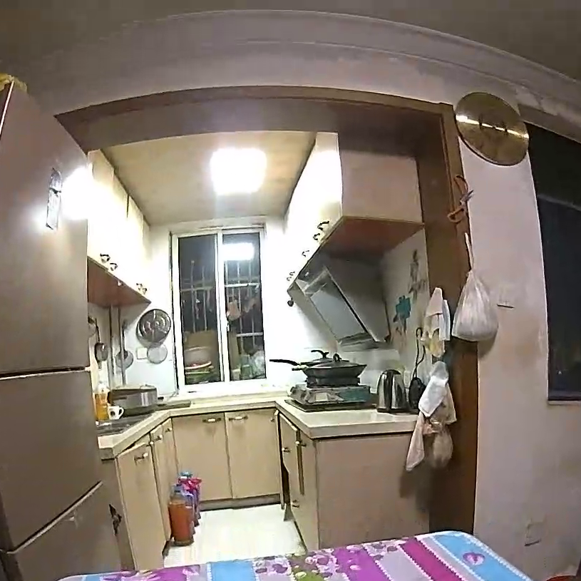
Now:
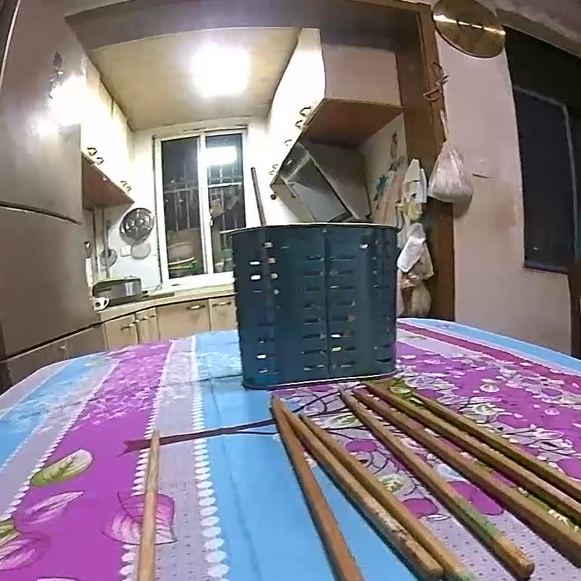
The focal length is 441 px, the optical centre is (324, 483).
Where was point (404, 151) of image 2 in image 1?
[425, 273]
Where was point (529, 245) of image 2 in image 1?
[553, 374]
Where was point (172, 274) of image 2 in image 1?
[188, 380]
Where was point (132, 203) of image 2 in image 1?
[149, 303]
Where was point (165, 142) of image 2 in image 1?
[181, 239]
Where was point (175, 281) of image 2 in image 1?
[191, 388]
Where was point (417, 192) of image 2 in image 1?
[440, 327]
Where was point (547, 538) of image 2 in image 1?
out of view
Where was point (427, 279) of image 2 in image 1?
[450, 424]
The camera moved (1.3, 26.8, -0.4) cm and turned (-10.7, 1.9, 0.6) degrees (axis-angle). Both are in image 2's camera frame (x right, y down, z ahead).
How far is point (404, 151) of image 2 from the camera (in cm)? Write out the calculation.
In image 1: (425, 273)
Lens distortion: too large to triangulate
Depth ≈ 153.7 cm
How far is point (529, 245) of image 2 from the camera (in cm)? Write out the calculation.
In image 1: (553, 374)
Lens distortion: too large to triangulate
Depth ≈ 155.3 cm
